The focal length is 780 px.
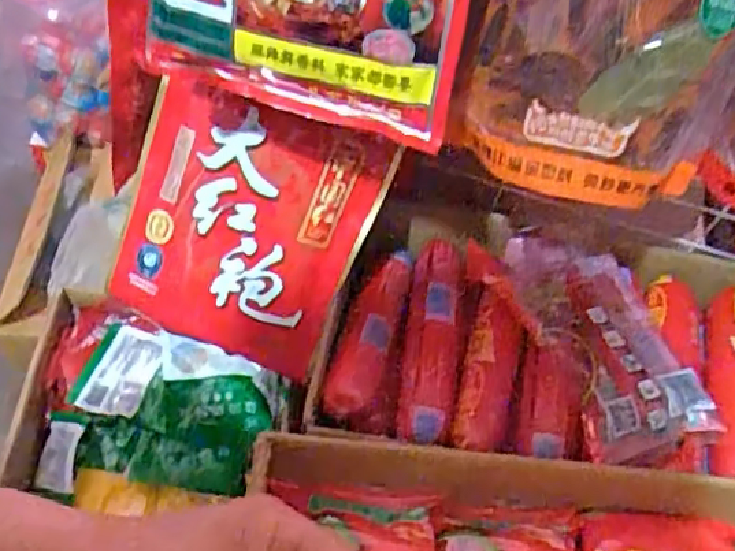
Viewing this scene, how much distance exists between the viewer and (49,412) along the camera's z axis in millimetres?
781

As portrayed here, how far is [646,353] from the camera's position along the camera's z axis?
0.540 m

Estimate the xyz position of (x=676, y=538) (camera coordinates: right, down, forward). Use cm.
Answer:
(20.5, 17.4, 51.6)

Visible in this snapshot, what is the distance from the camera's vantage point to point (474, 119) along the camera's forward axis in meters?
0.467

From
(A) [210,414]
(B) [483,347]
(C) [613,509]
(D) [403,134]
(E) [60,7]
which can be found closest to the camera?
(D) [403,134]

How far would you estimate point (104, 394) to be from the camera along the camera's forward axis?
0.783 meters

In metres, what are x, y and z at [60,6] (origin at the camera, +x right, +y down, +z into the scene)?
(-0.416, -0.366, 1.064)

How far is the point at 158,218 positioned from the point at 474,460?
0.938 ft

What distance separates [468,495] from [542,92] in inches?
10.23

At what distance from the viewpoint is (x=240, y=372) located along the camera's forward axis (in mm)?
775

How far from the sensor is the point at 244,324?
1.955ft

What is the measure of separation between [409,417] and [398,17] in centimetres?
28.1

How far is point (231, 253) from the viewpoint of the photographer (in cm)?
56.9

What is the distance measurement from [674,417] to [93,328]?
582 mm

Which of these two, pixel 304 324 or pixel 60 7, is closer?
pixel 304 324

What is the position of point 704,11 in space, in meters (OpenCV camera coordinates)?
(0.171, -0.134, 0.396)

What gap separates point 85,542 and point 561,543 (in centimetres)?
29.6

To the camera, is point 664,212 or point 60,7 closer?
point 664,212

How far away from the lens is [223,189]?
0.556 m

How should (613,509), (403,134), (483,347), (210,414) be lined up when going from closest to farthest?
(403,134), (613,509), (483,347), (210,414)

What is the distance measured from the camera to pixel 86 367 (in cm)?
80.0

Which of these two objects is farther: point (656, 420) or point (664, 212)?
point (664, 212)

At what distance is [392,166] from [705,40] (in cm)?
22.1
